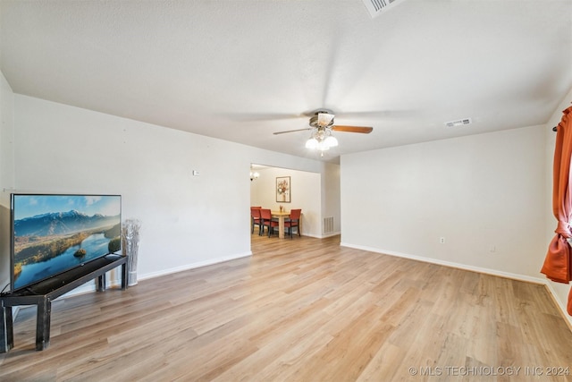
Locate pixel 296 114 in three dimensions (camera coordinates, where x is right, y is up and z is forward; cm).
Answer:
(14, 106, 292)

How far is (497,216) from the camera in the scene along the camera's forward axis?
3.67 m

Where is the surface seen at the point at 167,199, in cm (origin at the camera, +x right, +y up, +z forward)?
(-204, -15, 362)

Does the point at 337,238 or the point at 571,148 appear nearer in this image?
the point at 571,148

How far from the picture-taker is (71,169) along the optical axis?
2.79 m

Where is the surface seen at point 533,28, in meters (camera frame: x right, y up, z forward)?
(1.64, 1.08, 1.40)

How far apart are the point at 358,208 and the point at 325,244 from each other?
136 centimetres

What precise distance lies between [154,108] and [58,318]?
2.63 meters

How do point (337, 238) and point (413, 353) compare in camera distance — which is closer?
point (413, 353)

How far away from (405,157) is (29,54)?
5.68 meters

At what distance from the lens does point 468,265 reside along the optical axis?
3.92 meters

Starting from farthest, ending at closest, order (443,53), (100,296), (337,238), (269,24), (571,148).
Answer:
(337,238)
(100,296)
(571,148)
(443,53)
(269,24)

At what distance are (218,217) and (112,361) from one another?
8.93ft

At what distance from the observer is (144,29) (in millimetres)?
1463

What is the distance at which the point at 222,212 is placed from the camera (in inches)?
171

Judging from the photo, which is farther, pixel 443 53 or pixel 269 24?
pixel 443 53

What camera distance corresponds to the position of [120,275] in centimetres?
314

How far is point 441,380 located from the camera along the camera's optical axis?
1571mm

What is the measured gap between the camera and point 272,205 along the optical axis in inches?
331

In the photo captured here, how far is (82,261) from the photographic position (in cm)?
247

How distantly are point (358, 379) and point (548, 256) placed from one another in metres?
2.42

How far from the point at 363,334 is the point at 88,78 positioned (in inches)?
147

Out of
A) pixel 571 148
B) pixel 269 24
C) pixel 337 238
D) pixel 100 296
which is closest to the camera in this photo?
pixel 269 24
